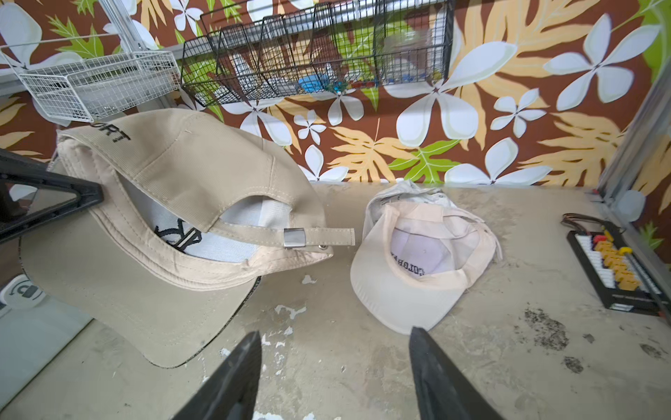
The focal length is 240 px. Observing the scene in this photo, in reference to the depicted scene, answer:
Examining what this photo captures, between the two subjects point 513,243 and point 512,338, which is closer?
point 512,338

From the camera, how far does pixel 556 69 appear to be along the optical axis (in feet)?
1.485

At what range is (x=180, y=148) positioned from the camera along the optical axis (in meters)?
0.209

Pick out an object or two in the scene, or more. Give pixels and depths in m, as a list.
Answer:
- tan baseball cap (174,175): 0.202 m

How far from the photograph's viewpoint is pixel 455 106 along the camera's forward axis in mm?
543

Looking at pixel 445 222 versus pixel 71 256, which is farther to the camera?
pixel 445 222

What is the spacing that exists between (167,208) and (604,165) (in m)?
0.812

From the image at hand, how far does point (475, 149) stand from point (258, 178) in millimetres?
572

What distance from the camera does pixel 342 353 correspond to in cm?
36.6

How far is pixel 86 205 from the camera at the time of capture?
7.41 inches

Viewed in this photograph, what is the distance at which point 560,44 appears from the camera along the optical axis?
1.414 ft

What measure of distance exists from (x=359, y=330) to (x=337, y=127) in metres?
0.487

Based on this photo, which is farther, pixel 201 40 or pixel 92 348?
pixel 201 40

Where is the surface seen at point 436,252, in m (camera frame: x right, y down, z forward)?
(0.195, 0.076, 0.447)

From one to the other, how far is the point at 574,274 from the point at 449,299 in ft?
0.706

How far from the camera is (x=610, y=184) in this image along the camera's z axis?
51.8 cm

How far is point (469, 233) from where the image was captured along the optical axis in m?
0.451

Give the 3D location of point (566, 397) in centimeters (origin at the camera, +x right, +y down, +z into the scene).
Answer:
(27.9, 21.0, 28.2)
